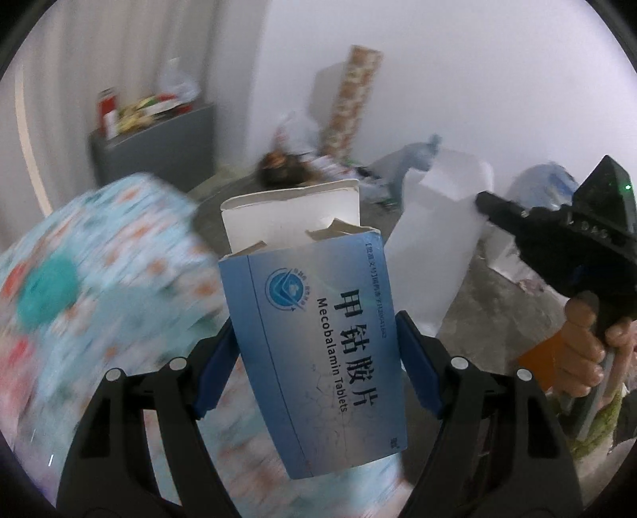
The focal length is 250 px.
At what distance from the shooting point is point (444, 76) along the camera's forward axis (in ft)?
3.00

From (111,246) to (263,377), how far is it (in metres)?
0.29

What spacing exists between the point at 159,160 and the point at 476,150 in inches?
61.45

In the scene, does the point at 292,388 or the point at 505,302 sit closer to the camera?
the point at 292,388

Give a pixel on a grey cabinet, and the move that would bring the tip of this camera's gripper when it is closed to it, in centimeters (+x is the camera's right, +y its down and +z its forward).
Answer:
(159, 144), offset (-61.9, -46.0, 59.8)

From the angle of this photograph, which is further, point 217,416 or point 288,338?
point 217,416

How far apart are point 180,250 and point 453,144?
139.9 centimetres

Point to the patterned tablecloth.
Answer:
(100,287)

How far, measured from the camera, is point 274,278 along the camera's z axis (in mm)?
96

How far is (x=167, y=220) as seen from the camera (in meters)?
0.29

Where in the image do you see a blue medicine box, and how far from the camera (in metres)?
(319, 347), 0.096 metres

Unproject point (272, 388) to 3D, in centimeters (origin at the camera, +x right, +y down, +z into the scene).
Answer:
(-2.0, 5.8, 9.2)

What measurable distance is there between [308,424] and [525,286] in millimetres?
1676

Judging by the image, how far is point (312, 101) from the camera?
4.410ft

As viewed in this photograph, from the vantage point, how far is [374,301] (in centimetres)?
10.0

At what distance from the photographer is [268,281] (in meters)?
0.10

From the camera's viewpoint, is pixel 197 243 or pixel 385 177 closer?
pixel 197 243

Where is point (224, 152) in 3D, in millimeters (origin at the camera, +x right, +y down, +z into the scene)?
(-520, -552, 1180)

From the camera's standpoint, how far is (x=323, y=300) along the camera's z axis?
0.319ft

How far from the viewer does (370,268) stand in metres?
0.10
